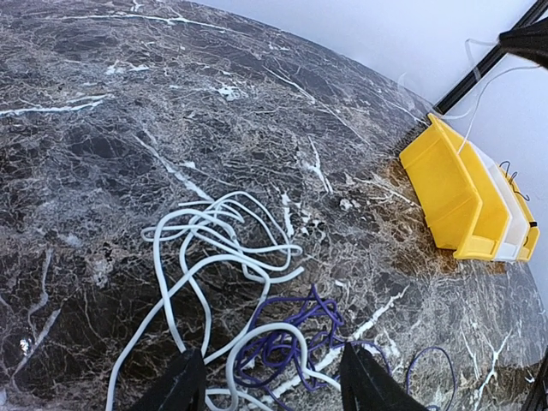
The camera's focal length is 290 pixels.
How much deeper does the surface at <408, 23> sit in the image than the surface at <496, 241>, in cm? Tell me briefly.
That's about 20.9 cm.

Depth estimate for the surface at <167, 183>, please. [cm] Tell me briefly.
Close to 19.1 cm.

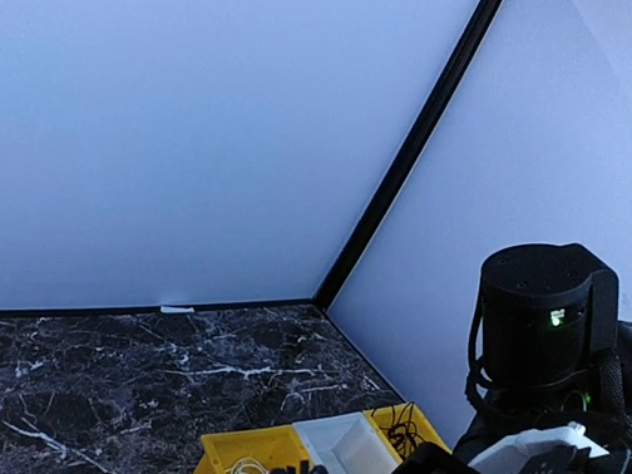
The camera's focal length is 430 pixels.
How much deeper does the surface at <464, 216> sit in the image than the surface at <347, 79>, in cm? Tell me briefly.
That's about 12.3 cm.

Depth estimate for the surface at <211, 64>, please. [cm] Tell me briefly.
Close to 51.4 cm.

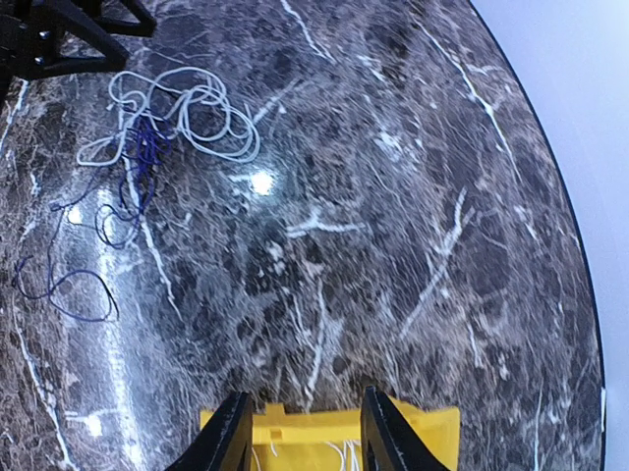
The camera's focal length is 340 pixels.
How much deeper does the surface at <143, 162> sit in the image than the surface at <92, 389>, in cm? Tell me briefly.
That's about 5.8 cm.

Depth estimate for the surface at <558, 134>, please. [cm] Tell me briefly.
Close to 36.4 cm.

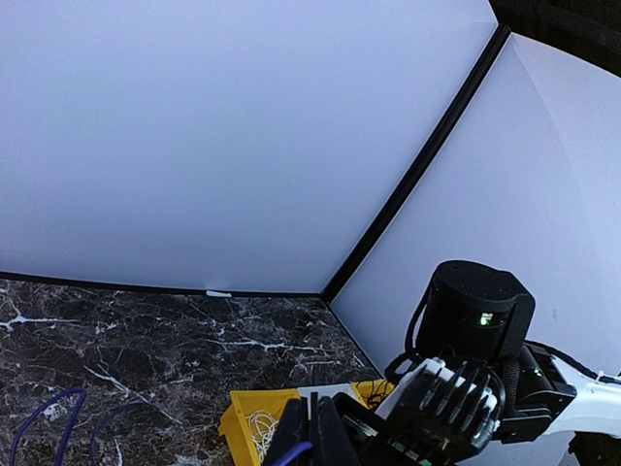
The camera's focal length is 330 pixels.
How much deeper does the surface at <198, 144> sit in the image than the surface at <113, 62>, in cm? Tell me briefly.
That's about 15.3 cm.

Depth estimate for the surface at <104, 243>, please. [cm] Tell me briefly.
Close to 52.5 cm.

